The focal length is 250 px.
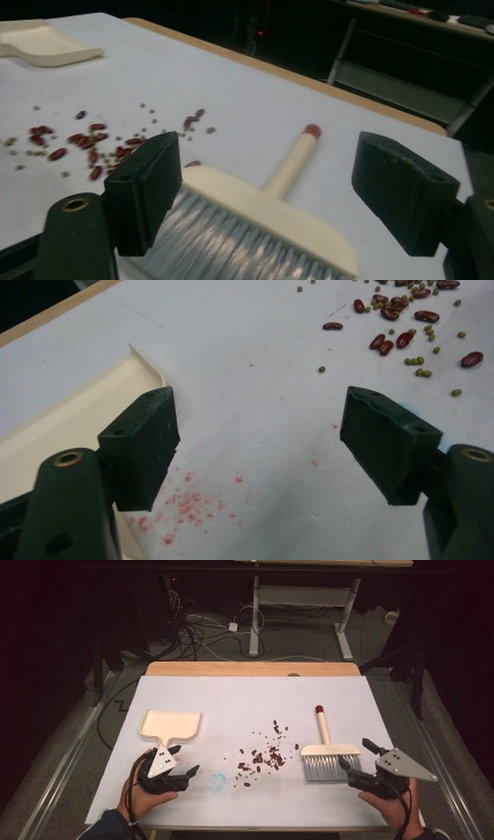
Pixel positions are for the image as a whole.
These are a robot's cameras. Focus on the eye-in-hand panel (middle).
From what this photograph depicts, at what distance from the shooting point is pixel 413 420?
0.078 metres

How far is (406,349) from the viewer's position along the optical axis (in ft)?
0.610

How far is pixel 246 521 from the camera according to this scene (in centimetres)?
13.8

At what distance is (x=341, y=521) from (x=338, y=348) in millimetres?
131

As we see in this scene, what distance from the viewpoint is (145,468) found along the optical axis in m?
0.079

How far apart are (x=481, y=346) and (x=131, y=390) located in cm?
26.4

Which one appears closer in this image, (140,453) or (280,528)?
(140,453)

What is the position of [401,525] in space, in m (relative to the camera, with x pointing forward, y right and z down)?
(0.123, 0.076, 0.052)

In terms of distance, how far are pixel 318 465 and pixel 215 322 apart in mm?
176

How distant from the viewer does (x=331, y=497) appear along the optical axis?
0.448 feet

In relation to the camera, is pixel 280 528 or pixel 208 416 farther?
pixel 208 416

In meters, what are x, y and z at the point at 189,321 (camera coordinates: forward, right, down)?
(0.260, -0.060, -0.102)

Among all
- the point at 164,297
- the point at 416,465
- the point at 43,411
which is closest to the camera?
the point at 416,465

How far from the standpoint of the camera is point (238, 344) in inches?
8.84

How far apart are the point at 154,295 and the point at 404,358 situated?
28.1 centimetres

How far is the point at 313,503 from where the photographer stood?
0.137 m

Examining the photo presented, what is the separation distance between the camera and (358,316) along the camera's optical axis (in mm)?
216
